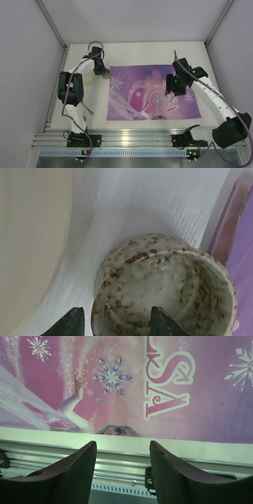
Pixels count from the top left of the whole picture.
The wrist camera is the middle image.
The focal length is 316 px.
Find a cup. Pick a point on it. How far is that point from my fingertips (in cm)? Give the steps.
Where the fingertips would meet: at (116, 316), depth: about 14.9 cm
Cup: at (175, 294), depth: about 18.5 cm
Forward = object depth - fingertip depth = 18.5 - 14.9 = 3.6 cm
Right of the fingertips: about 3.5 cm
Down from the fingertips: about -0.8 cm
Distance = sqrt(forward^2 + right^2 + down^2) = sqrt(3.6^2 + 3.5^2 + (-0.8)^2) = 5.1 cm
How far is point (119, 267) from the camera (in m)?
0.144
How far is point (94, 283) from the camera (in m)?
0.178
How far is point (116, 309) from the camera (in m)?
0.186
